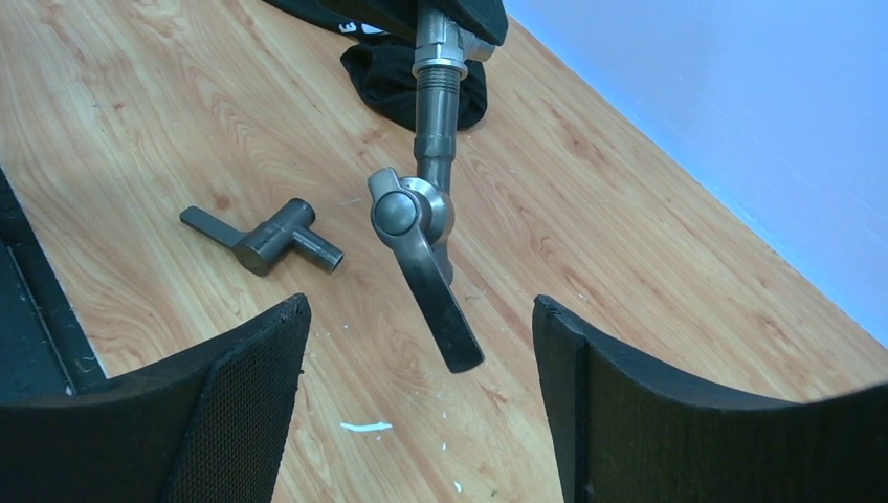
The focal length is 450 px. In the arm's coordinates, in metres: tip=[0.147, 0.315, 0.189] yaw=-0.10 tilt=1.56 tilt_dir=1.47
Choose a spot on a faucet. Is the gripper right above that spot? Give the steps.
Faucet: pixel (412, 212)
Where the gripper would land: (419, 312)
Offset right in the image ≈ -0.010 m
Offset up in the image ≈ 0.027 m
Image right, in the arm's axes = (cos(yaw), sin(yaw)) = (cos(-0.10), sin(-0.10)) = (0.995, -0.100)
Image up, in the arm's axes = (-sin(yaw), cos(yaw)) = (0.100, 0.995)
Move = offset right × image right + offset up × image up = -0.010 × (0.995, -0.100) + 0.027 × (0.100, 0.995) = (-0.007, 0.028) m
Target = tip + move = (0.147, 0.315) + (-0.007, 0.028) = (0.140, 0.343) m
Length of the move = √((-0.007)² + 0.028²) = 0.029 m
Lined up (within 0.02 m)? 0.029 ≥ 0.02, so no
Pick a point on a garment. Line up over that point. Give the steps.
Garment: pixel (377, 60)
Where the gripper would land: (419, 312)
Offset right in the image ≈ -0.020 m
Offset up in the image ≈ 0.405 m
Image right, in the arm's axes = (cos(yaw), sin(yaw)) = (cos(-0.10), sin(-0.10)) = (0.995, -0.100)
Image up, in the arm's axes = (-sin(yaw), cos(yaw)) = (0.100, 0.995)
Move = offset right × image right + offset up × image up = -0.020 × (0.995, -0.100) + 0.405 × (0.100, 0.995) = (0.021, 0.405) m
Target = tip + move = (0.147, 0.315) + (0.021, 0.405) = (0.168, 0.720) m
Length of the move = √(0.021² + 0.405²) = 0.406 m
Already lined up (within 0.02 m)? 0.406 ≥ 0.02, so no
